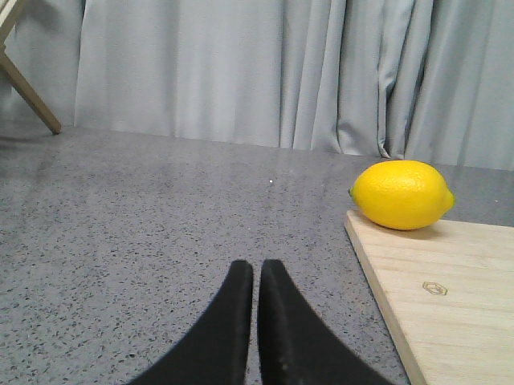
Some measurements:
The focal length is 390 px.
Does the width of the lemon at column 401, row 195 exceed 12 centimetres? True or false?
False
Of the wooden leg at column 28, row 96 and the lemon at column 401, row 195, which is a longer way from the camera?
The wooden leg
